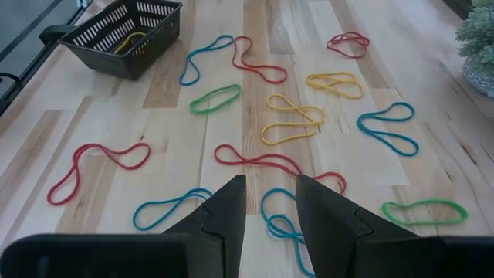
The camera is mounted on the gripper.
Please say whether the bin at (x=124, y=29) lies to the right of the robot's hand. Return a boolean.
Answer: false
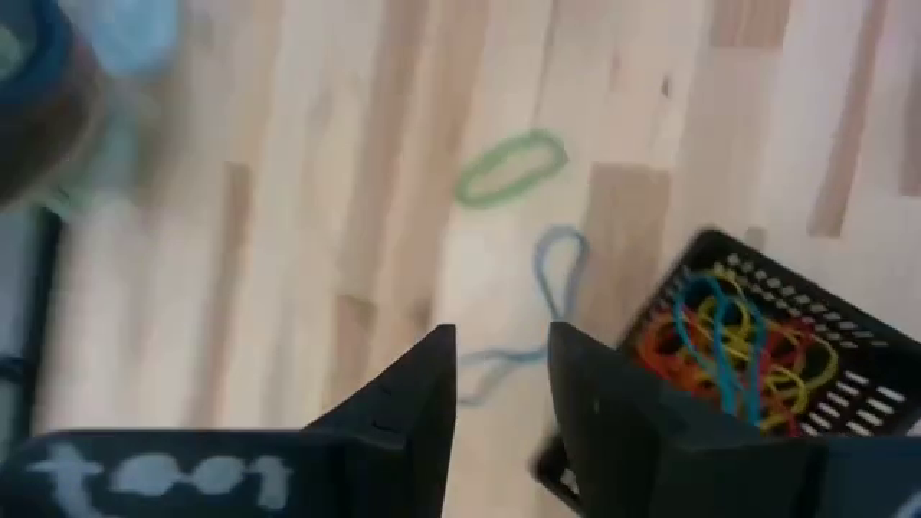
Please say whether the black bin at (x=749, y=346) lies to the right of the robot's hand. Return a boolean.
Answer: true
